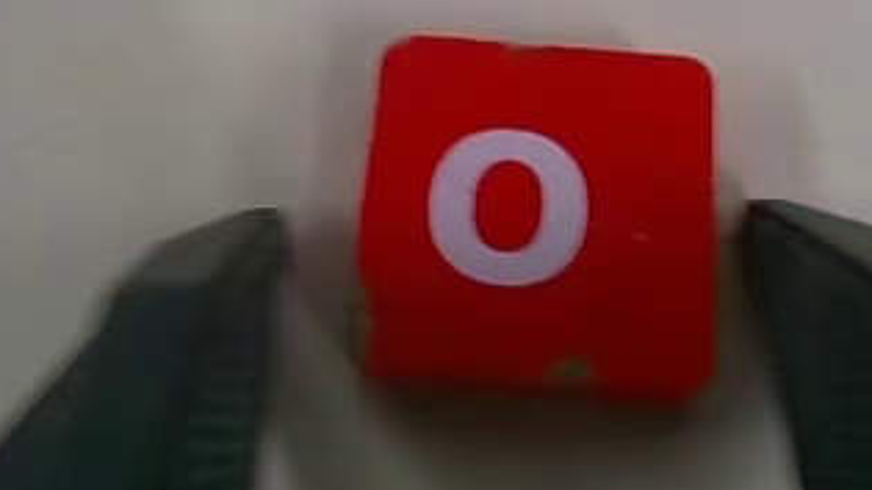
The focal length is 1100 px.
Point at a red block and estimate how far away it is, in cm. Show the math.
Position in the image: (541, 181)
Opposite edges: (364, 208), (712, 230)
Apparent span = sqrt((712 - 364)**2 + (230 - 208)**2) = 349 px
Actual span ~ 3.1 cm
Distance = focal length * actual span / apparent span = 1100 * 3.1 / 349 = 9.8 cm
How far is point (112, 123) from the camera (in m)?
0.115
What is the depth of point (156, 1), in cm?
12.0
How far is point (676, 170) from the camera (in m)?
0.100
